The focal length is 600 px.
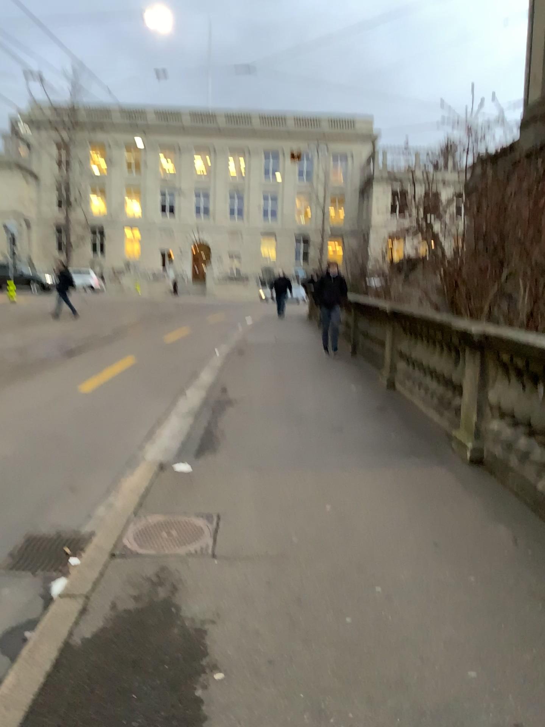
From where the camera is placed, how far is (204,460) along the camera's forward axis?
15.8 feet

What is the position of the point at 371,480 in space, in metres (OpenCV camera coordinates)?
(0.74, 0.91, 4.40)

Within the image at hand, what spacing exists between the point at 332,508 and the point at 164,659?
174 centimetres

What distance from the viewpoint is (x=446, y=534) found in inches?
137

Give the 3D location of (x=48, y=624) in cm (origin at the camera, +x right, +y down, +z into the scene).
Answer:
(-93, 113, 251)

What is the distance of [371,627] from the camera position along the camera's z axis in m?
2.55

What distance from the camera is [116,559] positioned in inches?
124

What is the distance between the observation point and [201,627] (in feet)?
8.30

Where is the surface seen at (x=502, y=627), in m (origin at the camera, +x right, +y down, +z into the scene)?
(0.98, 1.16, 2.56)

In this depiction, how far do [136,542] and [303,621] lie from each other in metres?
1.17

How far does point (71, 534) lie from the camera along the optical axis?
372cm

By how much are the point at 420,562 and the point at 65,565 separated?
6.21 ft

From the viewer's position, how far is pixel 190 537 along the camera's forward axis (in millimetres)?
3389

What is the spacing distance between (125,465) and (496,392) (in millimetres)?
3031

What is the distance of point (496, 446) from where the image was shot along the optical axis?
14.9 feet

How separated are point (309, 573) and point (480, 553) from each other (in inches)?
37.7

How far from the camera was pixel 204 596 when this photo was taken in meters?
2.78
